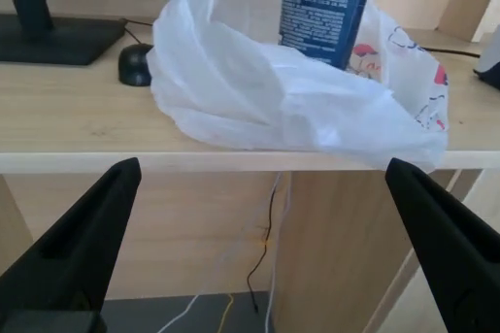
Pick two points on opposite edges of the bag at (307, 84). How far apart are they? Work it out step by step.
True size: about 27.2 cm
Edge pixels: (153, 81), (448, 87)
Size in the image = sqrt((448 - 153)^2 + (87 - 81)^2) = 295 px
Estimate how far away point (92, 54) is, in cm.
38.3
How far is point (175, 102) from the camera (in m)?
0.28
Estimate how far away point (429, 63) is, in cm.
29.6
